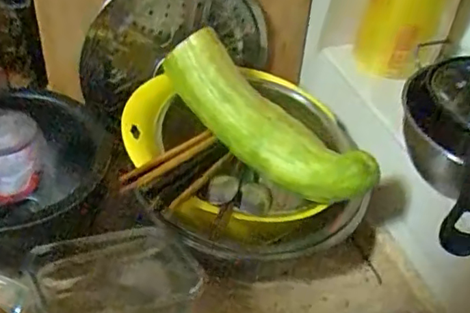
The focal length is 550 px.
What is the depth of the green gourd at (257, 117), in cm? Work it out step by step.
Edges: (171, 51), (355, 197)
Real span ≈ 24.9 cm
Span in pixels = √((355 - 171)² + (197 - 51)²) = 235 px
Distance from the camera = focal length × real span / span in pixels = 550 × 24.9 / 235 = 58.3 cm
